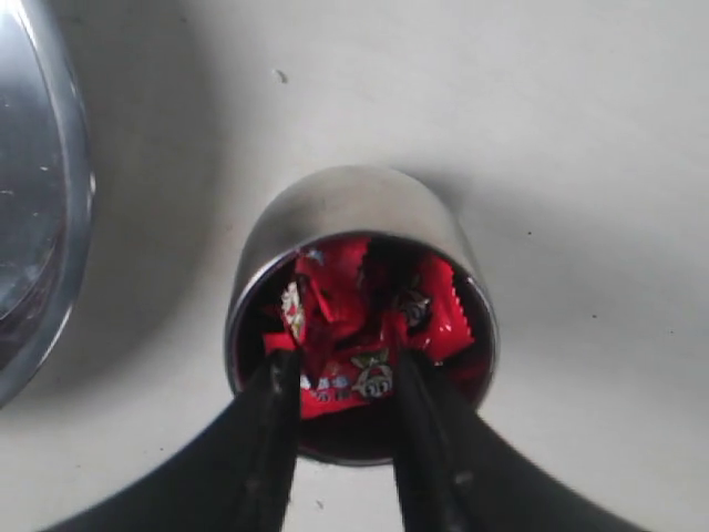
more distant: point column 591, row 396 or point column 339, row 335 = point column 591, row 396
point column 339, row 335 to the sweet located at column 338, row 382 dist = 0.5 in
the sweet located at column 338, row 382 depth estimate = 5.6 in
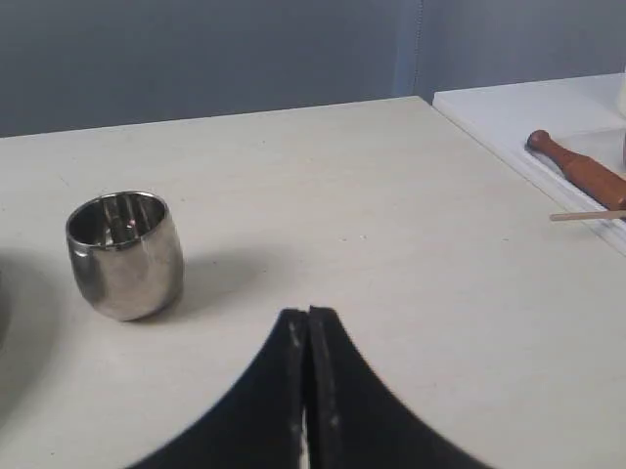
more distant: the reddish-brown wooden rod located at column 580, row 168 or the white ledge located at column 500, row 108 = the white ledge
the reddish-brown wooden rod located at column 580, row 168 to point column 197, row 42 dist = 24.9 in
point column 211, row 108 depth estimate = 35.6 in
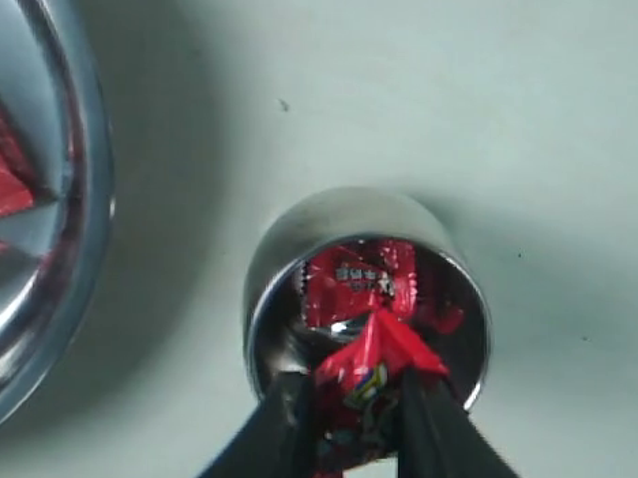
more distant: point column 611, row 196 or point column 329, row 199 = point column 611, row 196
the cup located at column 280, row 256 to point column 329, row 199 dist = 1.2 in
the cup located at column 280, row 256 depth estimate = 7.4 in
